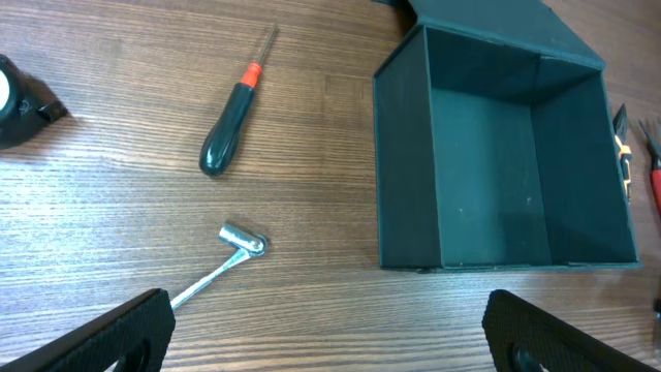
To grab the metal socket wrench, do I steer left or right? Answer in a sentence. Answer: To reach the metal socket wrench, the hand has to go left.
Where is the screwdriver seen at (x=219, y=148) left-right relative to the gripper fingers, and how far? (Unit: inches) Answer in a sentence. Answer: With respect to the gripper tips, the lateral displacement of the screwdriver seen at (x=219, y=148) is 3.1 inches to the left.
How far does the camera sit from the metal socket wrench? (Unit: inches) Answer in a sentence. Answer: The depth of the metal socket wrench is 9.3 inches.
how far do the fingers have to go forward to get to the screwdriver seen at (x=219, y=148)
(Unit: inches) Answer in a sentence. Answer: The approach depth from the fingertips to the screwdriver seen at (x=219, y=148) is about 6.2 inches.
